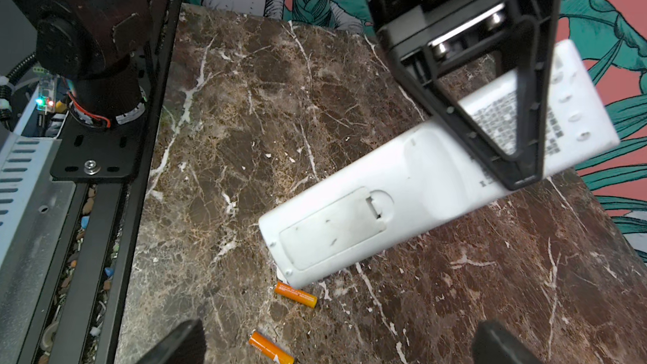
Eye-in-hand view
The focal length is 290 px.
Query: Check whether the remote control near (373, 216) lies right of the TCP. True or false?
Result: True.
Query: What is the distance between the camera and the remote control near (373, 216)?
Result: 15.5 cm.
